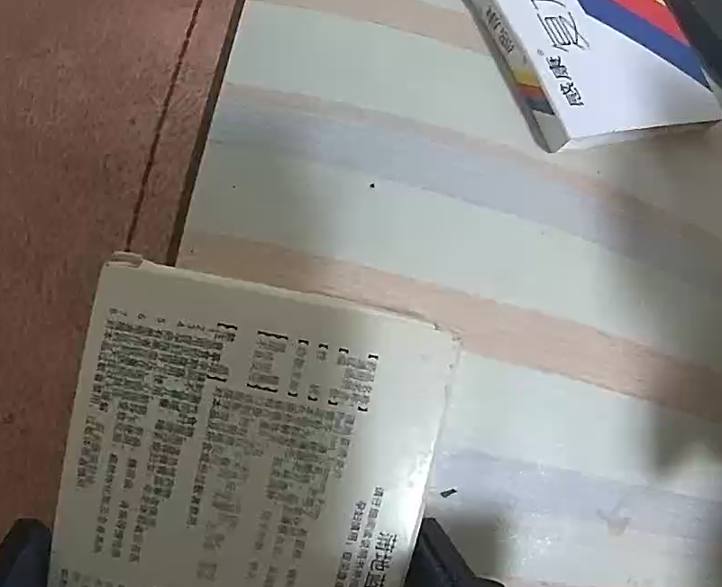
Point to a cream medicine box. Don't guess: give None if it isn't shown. (248,538)
